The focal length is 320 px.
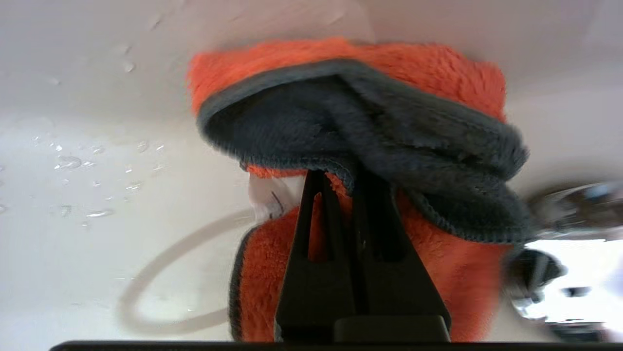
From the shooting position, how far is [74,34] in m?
0.113

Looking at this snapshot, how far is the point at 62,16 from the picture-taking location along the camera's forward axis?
110 mm

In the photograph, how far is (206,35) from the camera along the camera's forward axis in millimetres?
116
